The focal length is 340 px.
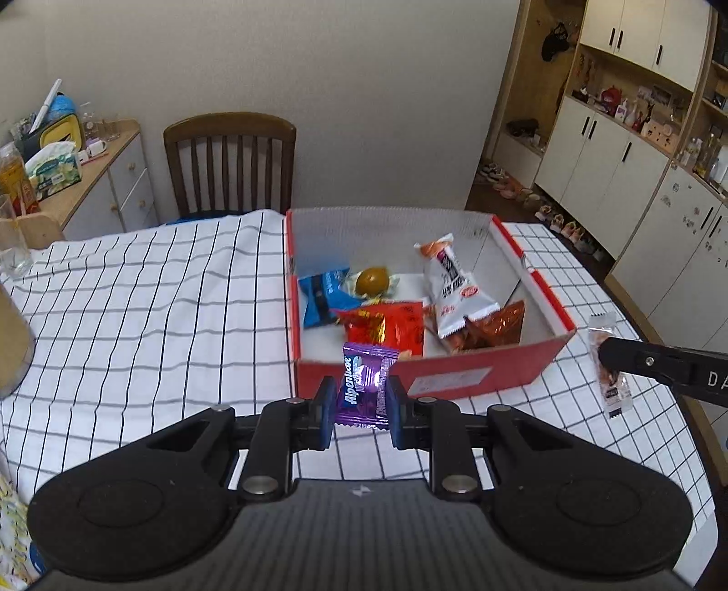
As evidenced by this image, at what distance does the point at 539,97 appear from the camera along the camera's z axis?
234.8 cm

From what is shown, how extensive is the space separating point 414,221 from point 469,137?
1000mm

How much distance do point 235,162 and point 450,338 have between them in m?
0.966

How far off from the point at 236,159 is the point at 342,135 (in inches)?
14.43

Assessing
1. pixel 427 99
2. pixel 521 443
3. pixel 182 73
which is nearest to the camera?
pixel 521 443

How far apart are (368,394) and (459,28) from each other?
123.7cm

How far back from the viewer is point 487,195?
7.966 feet

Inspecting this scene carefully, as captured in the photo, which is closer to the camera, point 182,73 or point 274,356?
point 274,356

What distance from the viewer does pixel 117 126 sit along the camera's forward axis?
75.9 cm

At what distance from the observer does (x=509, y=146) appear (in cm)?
253.8

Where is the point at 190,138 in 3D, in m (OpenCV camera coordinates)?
(-0.539, -0.526, 0.897)

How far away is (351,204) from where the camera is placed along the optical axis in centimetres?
127.9

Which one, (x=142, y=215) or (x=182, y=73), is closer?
(x=182, y=73)

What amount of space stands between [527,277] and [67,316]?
607 millimetres

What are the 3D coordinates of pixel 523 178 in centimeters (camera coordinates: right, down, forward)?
(135.6, -104.2, 246.6)

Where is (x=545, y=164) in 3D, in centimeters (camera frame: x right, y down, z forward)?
(142.8, -107.1, 218.8)

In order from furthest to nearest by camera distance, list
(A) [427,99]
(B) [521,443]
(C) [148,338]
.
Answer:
(A) [427,99] > (C) [148,338] > (B) [521,443]

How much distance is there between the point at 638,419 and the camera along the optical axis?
1.113 feet

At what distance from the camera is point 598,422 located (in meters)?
0.337

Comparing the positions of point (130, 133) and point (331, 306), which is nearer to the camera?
point (331, 306)

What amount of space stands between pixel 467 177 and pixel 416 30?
0.659m

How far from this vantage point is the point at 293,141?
91.2 centimetres

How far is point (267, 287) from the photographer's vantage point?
0.430 metres
